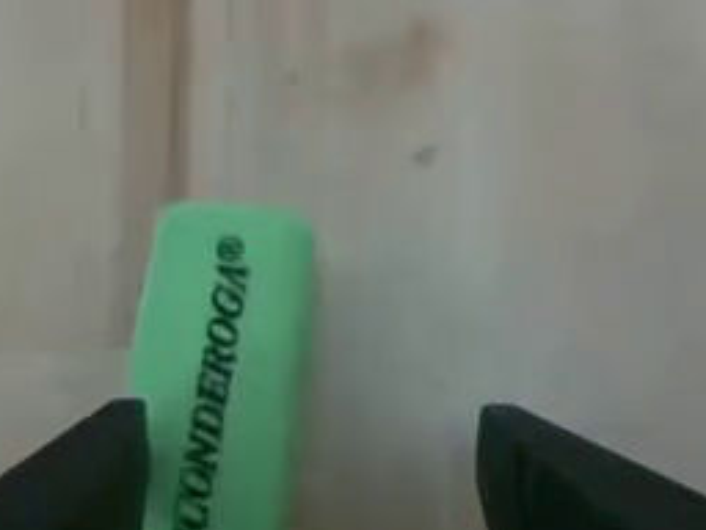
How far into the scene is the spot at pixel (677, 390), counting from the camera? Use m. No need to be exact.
~0.12m
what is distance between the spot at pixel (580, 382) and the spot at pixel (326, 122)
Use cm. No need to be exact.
~5cm
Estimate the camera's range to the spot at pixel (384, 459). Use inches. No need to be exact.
~5in
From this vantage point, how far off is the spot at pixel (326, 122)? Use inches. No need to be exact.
~5in
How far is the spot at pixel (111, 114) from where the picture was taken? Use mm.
~129mm
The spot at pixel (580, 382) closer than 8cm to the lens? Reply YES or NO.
NO
